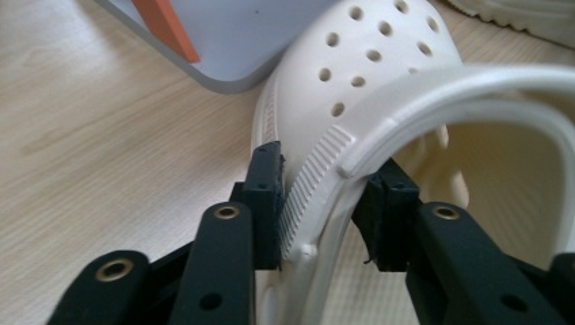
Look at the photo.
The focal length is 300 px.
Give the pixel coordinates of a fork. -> I don't see any fork in this image.
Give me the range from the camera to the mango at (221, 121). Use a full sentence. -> This photo doesn't show any mango.
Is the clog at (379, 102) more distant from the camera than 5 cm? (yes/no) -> Yes.
